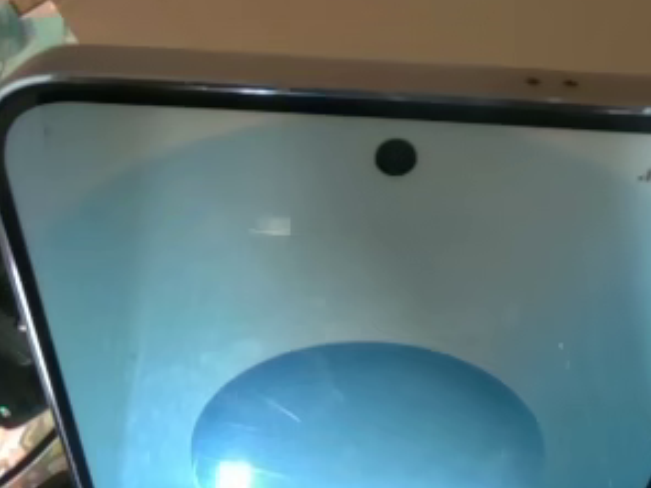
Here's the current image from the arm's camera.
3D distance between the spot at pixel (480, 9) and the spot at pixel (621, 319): 832 millimetres
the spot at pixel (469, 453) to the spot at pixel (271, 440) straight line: 22 millimetres
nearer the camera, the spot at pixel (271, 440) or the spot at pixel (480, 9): The spot at pixel (271, 440)
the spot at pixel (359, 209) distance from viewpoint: 61 millimetres
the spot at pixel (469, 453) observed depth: 79 millimetres
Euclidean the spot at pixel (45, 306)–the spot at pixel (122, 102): 24 millimetres
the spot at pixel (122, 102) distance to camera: 57 millimetres
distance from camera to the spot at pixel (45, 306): 70 millimetres
